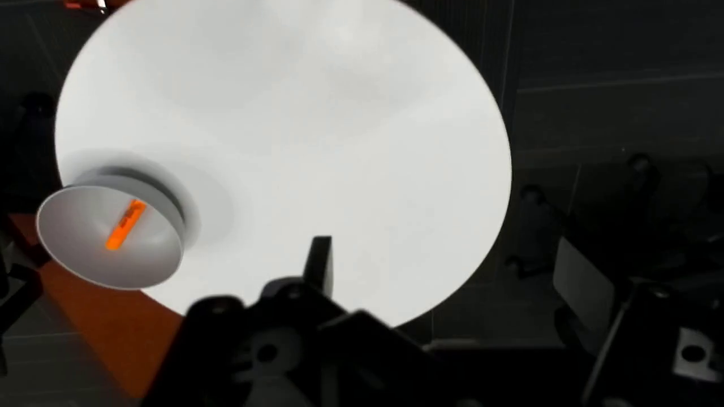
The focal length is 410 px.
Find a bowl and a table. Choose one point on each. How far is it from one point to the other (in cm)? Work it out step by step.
Bowl: pixel (68, 226), depth: about 54.9 cm
Table: pixel (311, 141), depth: about 52.5 cm
Difference in the image plane: about 34.3 cm
Depth difference = 54.9 - 52.5 = 2.4 cm
Total distance = sqrt(difference in the image plane^2 + depth difference^2) = sqrt(34.3^2 + 2.4^2) = 34.4 cm
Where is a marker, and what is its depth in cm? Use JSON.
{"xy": [125, 225], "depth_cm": 56.4}
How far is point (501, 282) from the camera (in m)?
1.81
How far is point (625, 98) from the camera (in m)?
1.37
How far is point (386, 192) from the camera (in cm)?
57.6
